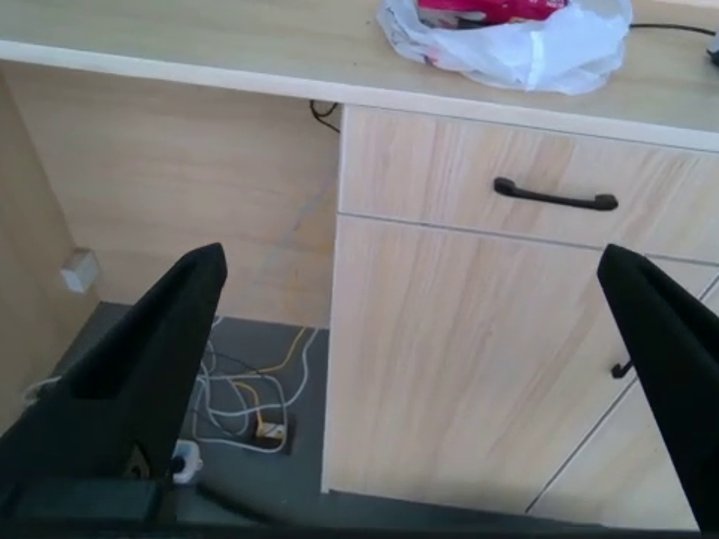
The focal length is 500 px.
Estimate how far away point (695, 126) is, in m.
0.474
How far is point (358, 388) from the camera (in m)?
0.800
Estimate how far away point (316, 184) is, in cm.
109.5
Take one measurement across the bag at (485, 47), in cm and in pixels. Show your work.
True size ≈ 22.2 cm
Edge pixels: (394, 47), (623, 47)
Size in the image = 623 − 394 = 229 px
